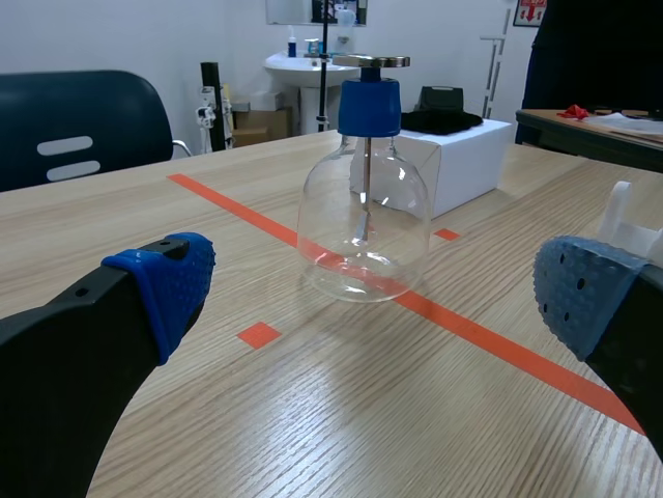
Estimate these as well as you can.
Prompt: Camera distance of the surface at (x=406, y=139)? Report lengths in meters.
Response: 0.399m

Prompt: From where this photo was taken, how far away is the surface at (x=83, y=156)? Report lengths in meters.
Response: 0.882m

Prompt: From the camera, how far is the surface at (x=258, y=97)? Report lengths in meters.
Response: 2.482m

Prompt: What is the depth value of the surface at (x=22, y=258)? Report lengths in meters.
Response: 0.318m

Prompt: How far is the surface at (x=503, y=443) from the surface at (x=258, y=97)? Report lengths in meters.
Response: 2.585m

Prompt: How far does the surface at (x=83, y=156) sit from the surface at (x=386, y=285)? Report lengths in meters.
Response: 0.879m

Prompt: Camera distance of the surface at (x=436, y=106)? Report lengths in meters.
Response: 2.418m

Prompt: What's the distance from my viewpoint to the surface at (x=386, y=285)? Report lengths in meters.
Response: 0.270m

